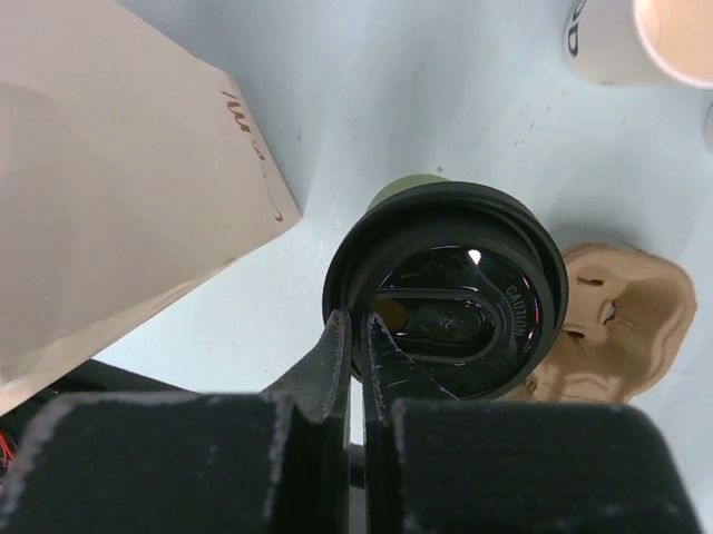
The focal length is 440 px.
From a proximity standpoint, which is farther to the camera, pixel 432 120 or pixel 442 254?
pixel 432 120

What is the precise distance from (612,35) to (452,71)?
104 millimetres

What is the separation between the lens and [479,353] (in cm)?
15.5

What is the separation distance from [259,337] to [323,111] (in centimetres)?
18.6

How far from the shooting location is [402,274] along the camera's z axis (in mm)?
149

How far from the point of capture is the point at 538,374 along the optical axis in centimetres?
31.0

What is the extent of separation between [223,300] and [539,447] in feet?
1.134

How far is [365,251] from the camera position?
15.3cm

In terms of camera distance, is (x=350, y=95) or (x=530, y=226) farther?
(x=350, y=95)

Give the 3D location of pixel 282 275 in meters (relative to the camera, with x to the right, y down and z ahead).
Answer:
(-0.063, 0.004, 0.346)

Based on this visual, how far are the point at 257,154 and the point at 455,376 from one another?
0.194 m

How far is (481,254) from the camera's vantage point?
14.6 centimetres

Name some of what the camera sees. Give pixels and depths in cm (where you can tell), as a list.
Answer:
- green cup (403,193): 15.2 cm
- bag (124,167)

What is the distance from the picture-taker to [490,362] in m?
0.158

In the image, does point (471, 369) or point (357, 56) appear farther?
point (357, 56)

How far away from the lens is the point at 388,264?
14.4 cm

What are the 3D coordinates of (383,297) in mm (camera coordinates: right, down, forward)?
(8, 9, 148)

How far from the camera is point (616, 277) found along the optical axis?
311 mm
